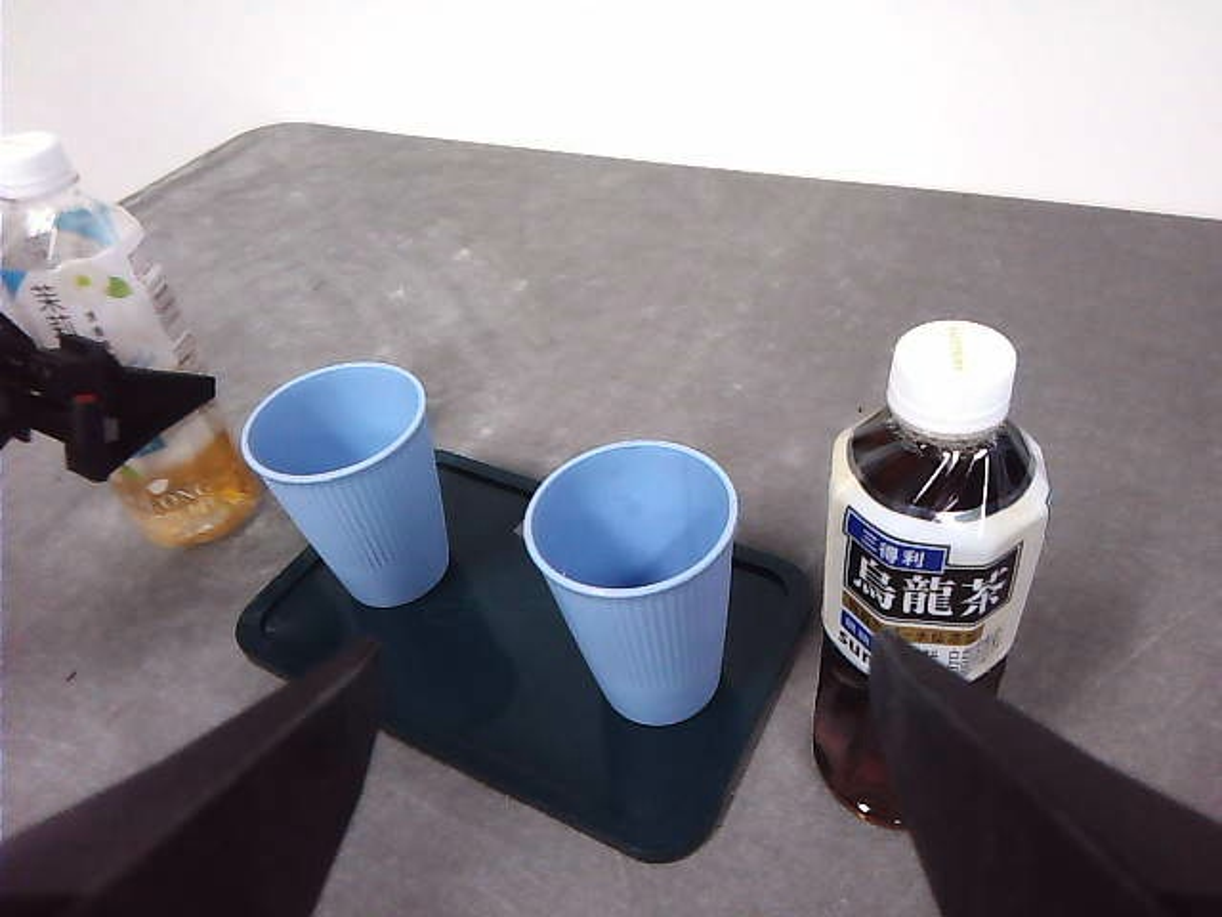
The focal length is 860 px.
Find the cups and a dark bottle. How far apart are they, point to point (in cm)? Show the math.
Cups: at (356, 478), depth ≈ 37.1 cm
Dark bottle: at (938, 572), depth ≈ 24.0 cm
Difference in the image plane ≈ 20.5 cm
Depth difference = 37.1 − 24.0 = 13.1 cm
Total distance = √(difference in the image plane² + depth difference²) = √(20.5² + 13.1²) = 24.3 cm
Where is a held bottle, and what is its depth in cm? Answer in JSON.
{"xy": [115, 323], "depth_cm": 38.3}
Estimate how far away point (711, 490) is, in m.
0.343
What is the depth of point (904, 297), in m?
0.604
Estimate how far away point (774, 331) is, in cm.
59.1
